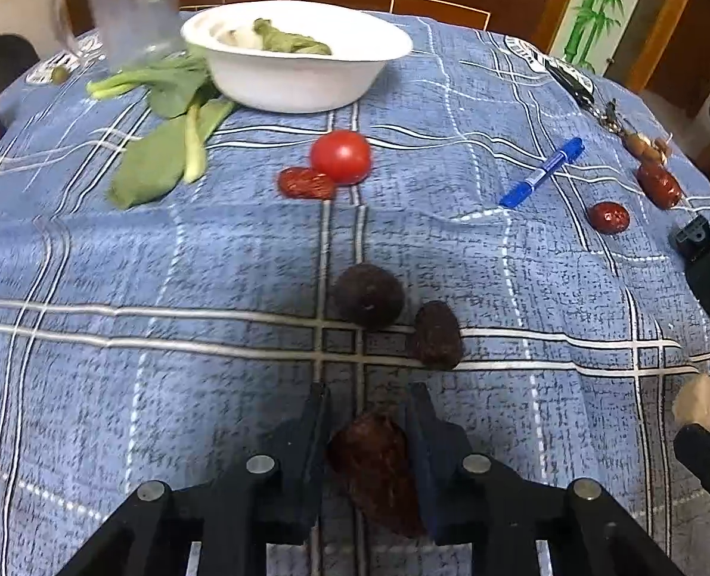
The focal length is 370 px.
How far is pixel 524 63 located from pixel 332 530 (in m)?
0.434

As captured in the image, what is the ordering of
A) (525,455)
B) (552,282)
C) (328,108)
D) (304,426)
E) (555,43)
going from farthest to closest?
(555,43), (328,108), (552,282), (525,455), (304,426)

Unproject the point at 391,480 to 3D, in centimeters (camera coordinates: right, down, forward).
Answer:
(1.0, 5.5, 9.3)

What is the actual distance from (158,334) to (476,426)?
5.14 inches

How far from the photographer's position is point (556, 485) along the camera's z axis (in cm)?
11.4

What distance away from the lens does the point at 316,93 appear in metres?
0.195

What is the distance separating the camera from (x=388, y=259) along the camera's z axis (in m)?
0.162

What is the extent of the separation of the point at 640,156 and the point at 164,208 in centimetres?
37.7

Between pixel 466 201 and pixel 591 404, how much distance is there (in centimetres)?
11.5

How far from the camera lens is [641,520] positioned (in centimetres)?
10.1

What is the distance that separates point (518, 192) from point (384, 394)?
140 mm

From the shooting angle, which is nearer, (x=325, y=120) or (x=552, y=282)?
(x=552, y=282)

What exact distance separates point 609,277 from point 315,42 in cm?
24.2

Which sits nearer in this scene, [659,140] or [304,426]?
[304,426]

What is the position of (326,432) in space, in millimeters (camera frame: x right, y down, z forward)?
(-8, 42, 101)

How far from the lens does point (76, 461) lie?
0.100 m

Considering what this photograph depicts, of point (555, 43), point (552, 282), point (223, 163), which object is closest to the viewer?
point (552, 282)

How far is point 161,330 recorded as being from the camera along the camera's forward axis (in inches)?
5.25

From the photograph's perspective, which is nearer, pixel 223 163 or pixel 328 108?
pixel 223 163

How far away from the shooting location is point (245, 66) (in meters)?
0.170

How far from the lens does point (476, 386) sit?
135 millimetres

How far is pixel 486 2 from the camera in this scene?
54.4 centimetres

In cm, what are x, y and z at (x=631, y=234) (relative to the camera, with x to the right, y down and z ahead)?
(18.4, -3.7, 19.1)
